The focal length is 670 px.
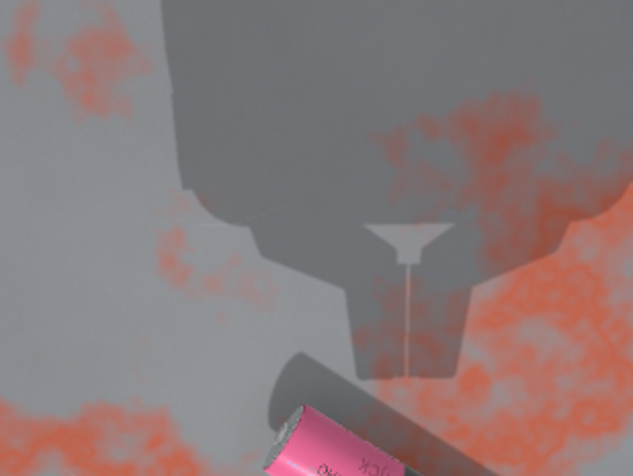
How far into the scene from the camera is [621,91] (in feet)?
0.472

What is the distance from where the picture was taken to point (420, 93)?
0.488 ft

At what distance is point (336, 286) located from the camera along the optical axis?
0.522ft

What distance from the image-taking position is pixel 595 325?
15.4 cm

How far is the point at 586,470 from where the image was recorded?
0.162 m

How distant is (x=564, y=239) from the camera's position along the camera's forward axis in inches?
5.95

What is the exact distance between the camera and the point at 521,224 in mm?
152

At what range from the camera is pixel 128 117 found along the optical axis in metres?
0.157
